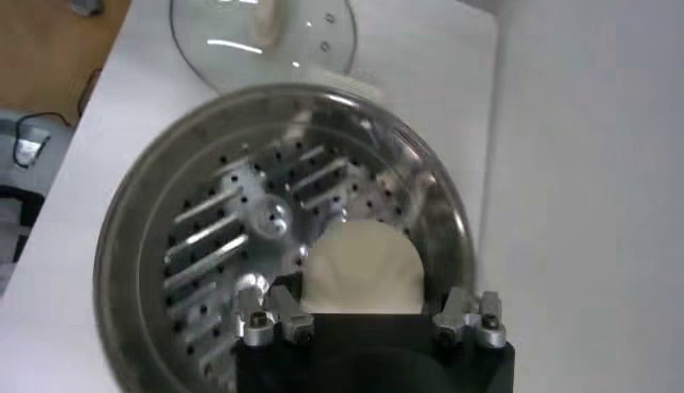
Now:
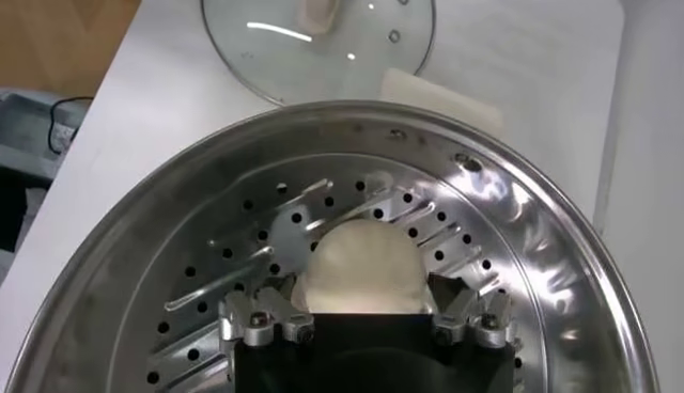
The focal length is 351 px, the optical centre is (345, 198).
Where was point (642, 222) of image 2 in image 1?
[513, 173]
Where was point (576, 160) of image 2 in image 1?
[470, 134]
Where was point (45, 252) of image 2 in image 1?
[56, 224]
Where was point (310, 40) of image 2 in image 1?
[260, 52]
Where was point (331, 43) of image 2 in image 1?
[277, 52]
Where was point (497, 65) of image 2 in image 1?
[406, 66]
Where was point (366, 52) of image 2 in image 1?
[304, 59]
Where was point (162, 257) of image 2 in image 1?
[168, 194]
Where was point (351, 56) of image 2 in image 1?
[295, 64]
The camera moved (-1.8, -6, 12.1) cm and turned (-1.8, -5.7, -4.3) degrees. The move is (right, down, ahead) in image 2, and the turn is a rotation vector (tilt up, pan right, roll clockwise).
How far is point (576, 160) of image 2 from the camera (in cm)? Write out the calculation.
Match in image 1: (470, 134)
Lens distortion: small
Corrected for the turn = (470, 134) rotated by (1.8, 5.7, 4.3) degrees = (517, 131)
Disparity in x = 517 − 576 = -59 px
Pixels from centre = 517 − 345 = 172 px
Depth = (focal length × move right − pixels from centre × move ahead) / disparity = (351 × (-1.8) − 172 × 12.1) / (-59) = (-631.8 − 2081.2) / (-59) = -2713 / (-59) = 46.0 cm
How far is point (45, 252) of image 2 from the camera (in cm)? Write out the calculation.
Match in image 1: (56, 224)
Lens distortion: small
Corrected for the turn = (56, 224) rotated by (1.8, 5.7, 4.3) degrees = (110, 193)
Disparity in x = 110 − 45 = 65 px
Pixels from centre = 110 − 345 = -235 px
Depth = (focal length × move right − pixels from centre × move ahead) / disparity = (351 × (-1.8) − (-235) × 12.1) / 65 = (-631.8 − (-2843.5)) / 65 = 2211.7 / 65 = 34.0 cm
